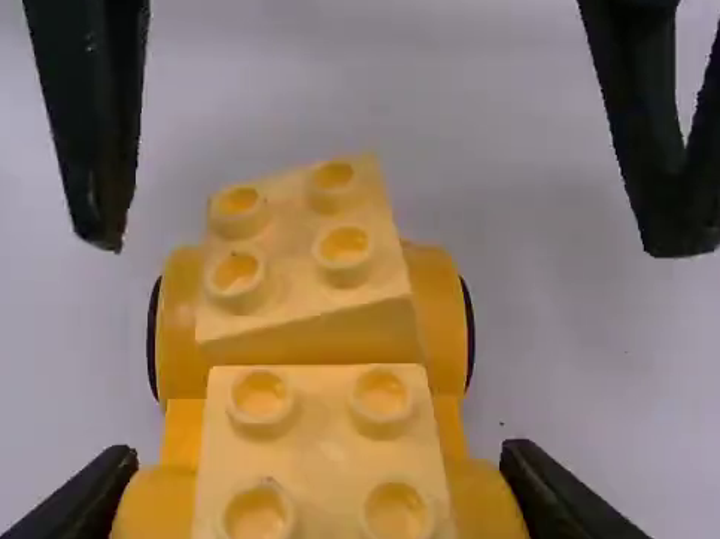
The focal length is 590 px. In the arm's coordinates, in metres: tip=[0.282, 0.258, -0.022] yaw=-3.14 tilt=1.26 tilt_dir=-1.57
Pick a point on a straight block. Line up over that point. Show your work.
Straight block: at (321, 471)
Where the gripper would land: (326, 477)
Error right in the image ≈ 0.000 m
Error up in the image ≈ -0.010 m
Image right, in the arm's axes = (cos(yaw), sin(yaw)) = (cos(-3.14), sin(-3.14)) = (-1.000, -0.002)
Image up, in the arm's axes = (-sin(yaw), cos(yaw)) = (0.002, -1.000)
Move = error right × image right + error up × image up = 0.000 × (-1.000, -0.002) + (-0.010) × (0.002, -1.000) = (0.000, 0.010) m
Target = tip + move = (0.282, 0.258) + (0.000, 0.010) = (0.282, 0.268) m
Length of the move = √(0.000² + 0.010²) = 0.010 m
Lined up to begin with (within 0.02 m)? 0.010 < 0.02, so yes
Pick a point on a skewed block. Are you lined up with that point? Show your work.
Skewed block: at (304, 259)
Where the gripper would land: (326, 477)
Error right in the image ≈ -0.003 m
Error up in the image ≈ 0.021 m
Image right, in the arm's axes = (cos(yaw), sin(yaw)) = (cos(-3.14), sin(-3.14)) = (-1.000, -0.002)
Image up, in the arm's axes = (-sin(yaw), cos(yaw)) = (0.002, -1.000)
Move = error right × image right + error up × image up = -0.003 × (-1.000, -0.002) + 0.021 × (0.002, -1.000) = (0.003, -0.021) m
Target = tip + move = (0.282, 0.258) + (0.003, -0.021) = (0.285, 0.237) m
Length of the move = √(0.003² + (-0.021)²) = 0.021 m
Lined up (within 0.02 m)? 0.021 ≥ 0.02, so no
